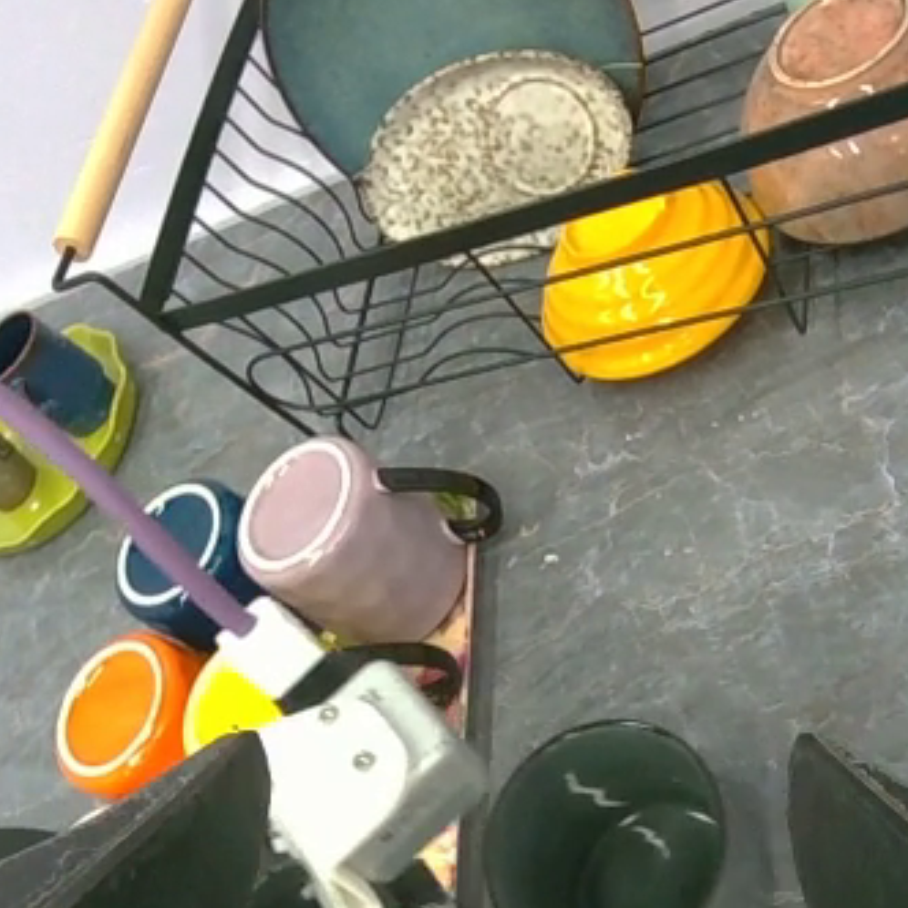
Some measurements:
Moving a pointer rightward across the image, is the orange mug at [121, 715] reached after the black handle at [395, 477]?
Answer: No
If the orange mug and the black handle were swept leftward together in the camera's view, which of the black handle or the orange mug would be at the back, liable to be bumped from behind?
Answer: The black handle
